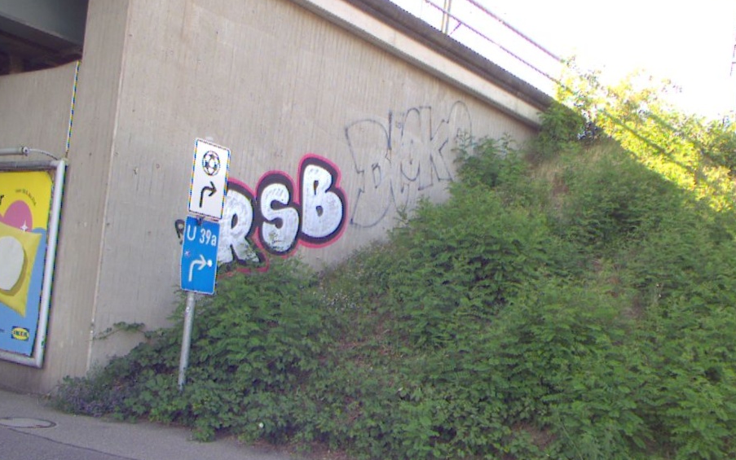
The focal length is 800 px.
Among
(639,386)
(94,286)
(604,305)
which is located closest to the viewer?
(639,386)

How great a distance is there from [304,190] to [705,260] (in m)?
5.89

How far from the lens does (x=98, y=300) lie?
33.7 feet

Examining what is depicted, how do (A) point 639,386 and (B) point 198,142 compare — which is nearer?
(A) point 639,386

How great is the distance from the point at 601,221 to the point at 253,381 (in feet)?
20.3

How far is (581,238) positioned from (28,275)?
26.9 feet

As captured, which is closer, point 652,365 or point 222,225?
point 652,365

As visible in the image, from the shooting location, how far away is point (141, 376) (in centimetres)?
1046

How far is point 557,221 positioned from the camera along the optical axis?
541 inches

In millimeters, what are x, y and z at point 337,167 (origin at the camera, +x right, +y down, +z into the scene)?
(-531, -988, 13682)

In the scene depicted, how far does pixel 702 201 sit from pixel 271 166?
21.3 feet

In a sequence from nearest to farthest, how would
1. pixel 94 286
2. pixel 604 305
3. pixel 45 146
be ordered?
pixel 604 305
pixel 94 286
pixel 45 146

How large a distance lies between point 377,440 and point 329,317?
2.97 meters

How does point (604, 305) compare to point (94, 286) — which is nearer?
point (604, 305)

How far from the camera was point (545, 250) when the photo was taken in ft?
39.7

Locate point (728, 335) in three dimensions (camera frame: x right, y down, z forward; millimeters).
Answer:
(3975, 1151, 9174)

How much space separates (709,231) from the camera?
37.4 ft

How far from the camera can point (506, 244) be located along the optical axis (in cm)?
1121

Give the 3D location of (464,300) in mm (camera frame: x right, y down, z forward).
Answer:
(1171, 844, 9941)

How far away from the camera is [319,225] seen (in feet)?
43.8

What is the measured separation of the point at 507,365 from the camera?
29.4 ft

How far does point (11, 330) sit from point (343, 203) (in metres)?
5.69

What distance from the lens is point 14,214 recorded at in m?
11.3
